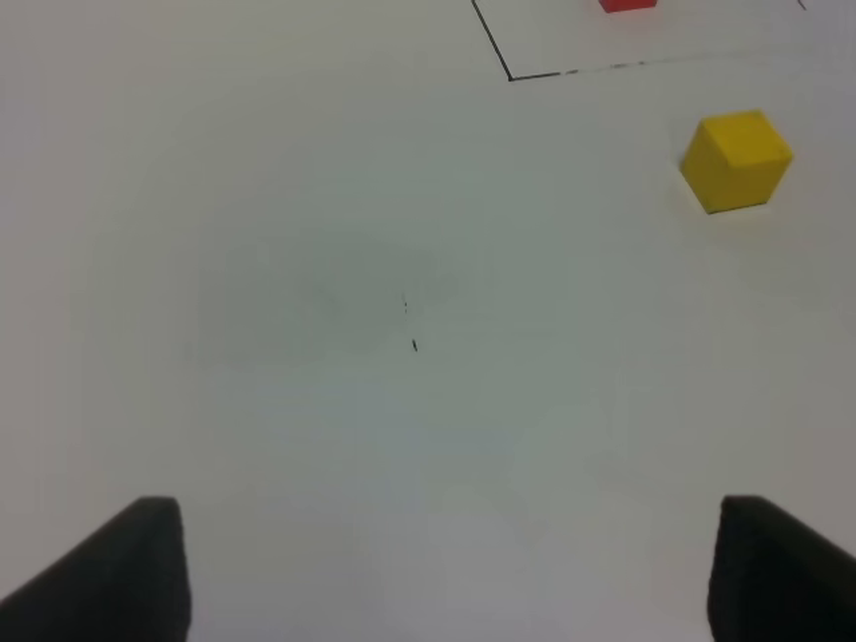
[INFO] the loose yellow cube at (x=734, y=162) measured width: 6.1 cm.
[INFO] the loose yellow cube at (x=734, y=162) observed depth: 44.3 cm.
